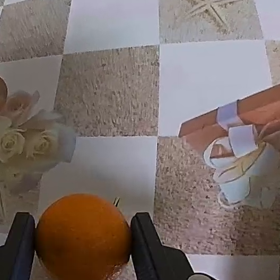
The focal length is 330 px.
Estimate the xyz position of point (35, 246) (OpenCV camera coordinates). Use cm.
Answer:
(-3.7, 3.9, 11.0)

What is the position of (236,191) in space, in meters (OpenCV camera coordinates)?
(0.049, 0.025, 0.157)

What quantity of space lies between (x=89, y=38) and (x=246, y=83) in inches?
4.21

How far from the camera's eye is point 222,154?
0.541 ft

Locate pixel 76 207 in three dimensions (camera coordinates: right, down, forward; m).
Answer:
(-0.022, 0.023, 0.110)

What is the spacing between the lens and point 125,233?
112 mm

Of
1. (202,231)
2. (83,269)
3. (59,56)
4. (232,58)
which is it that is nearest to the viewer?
(83,269)

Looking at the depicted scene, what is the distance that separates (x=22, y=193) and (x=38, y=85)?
72mm

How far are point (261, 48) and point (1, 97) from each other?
173mm

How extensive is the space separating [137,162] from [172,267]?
8.7 cm

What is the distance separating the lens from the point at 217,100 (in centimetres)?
17.6

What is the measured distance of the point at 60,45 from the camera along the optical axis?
21.3 cm

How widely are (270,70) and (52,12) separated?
160mm

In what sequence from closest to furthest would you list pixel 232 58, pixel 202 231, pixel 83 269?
pixel 83 269, pixel 202 231, pixel 232 58

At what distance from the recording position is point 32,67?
21.2cm

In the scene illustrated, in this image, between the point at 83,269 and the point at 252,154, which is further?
the point at 252,154

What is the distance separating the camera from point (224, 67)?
0.182 meters

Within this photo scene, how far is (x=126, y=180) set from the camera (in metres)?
0.170

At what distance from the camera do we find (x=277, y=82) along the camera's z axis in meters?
0.172

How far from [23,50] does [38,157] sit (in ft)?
0.286

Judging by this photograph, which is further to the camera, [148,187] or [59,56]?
[59,56]

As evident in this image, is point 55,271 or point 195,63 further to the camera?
point 195,63

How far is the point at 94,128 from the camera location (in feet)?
0.607
